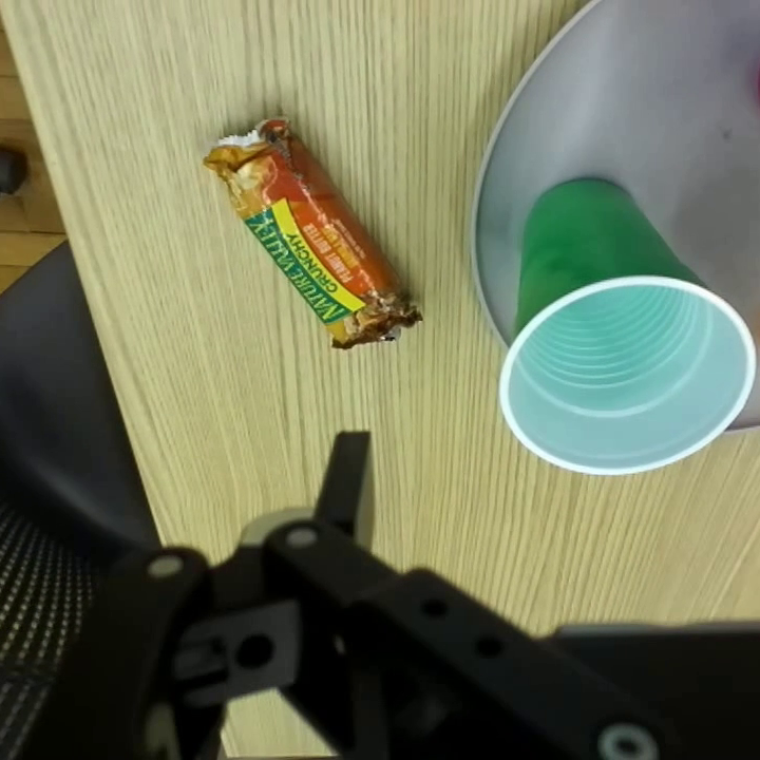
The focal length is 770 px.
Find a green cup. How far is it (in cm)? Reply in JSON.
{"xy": [628, 339], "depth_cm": 34.0}
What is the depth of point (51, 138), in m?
0.35
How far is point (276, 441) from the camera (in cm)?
46.4
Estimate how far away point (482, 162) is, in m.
0.35
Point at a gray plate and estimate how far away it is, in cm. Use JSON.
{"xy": [650, 105], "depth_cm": 33.8}
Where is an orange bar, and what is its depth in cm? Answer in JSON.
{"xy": [312, 238], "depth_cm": 34.7}
